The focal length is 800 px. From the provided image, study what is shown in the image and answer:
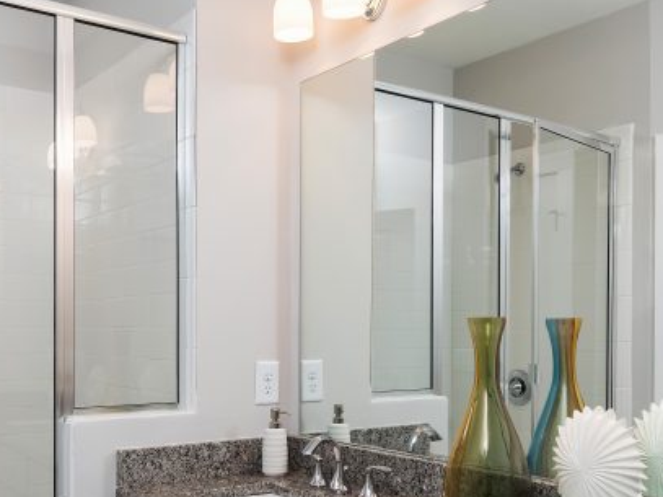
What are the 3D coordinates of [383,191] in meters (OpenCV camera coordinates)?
(0.13, -0.14, 2.10)

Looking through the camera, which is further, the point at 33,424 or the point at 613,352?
the point at 33,424

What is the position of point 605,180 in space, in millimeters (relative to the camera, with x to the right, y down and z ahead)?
(512, -119, 1565)

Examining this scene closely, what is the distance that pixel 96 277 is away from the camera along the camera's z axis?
80.8 inches

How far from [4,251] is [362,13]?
1.06 m

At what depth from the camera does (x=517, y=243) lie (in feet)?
5.67

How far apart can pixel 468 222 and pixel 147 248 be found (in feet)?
2.82

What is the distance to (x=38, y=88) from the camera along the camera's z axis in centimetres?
205

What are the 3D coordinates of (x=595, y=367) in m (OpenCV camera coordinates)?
(0.50, 0.23, 1.53)

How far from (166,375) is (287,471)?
0.43m

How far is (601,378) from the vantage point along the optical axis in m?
1.52

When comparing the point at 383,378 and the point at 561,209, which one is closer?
the point at 561,209

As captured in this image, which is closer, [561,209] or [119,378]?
[561,209]

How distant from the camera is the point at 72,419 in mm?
1937

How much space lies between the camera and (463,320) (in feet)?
6.10

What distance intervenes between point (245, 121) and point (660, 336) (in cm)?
131

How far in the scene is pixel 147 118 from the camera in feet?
7.24

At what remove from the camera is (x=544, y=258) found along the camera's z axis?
1.66 metres

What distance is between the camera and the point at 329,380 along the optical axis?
7.21ft

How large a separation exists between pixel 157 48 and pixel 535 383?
1350mm

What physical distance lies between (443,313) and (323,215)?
50cm

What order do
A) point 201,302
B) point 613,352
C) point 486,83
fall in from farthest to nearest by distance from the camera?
point 201,302, point 486,83, point 613,352

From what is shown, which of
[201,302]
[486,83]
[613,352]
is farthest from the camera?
[201,302]
